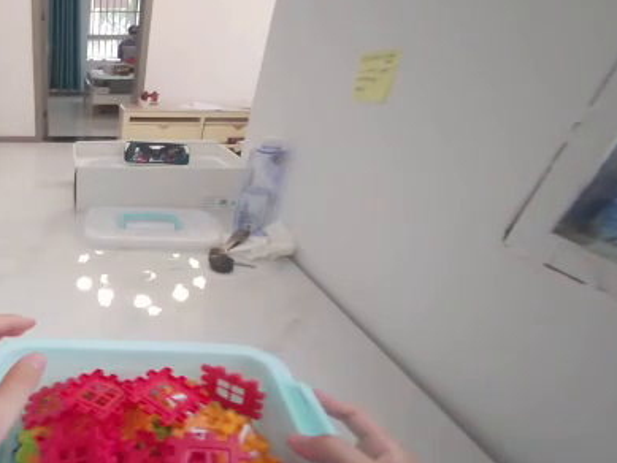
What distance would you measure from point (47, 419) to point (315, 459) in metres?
0.19

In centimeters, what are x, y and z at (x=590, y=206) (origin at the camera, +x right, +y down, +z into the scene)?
(19.6, -2.6, 51.8)

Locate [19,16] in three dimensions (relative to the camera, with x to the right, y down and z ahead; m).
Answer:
(-1.948, -2.111, 3.123)

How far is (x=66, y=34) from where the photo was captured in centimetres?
614.5

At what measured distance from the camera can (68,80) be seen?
673.9cm

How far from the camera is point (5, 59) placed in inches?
137.31

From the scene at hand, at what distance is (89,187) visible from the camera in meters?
0.96

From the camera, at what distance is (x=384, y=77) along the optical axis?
2.282ft

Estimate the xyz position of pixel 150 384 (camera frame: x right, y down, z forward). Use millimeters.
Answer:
(-111, 157, 369)

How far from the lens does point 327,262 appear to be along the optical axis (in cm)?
80.4

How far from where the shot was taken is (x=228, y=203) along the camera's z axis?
104.9 cm

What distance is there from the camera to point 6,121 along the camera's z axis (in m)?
3.83

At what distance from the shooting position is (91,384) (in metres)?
0.36
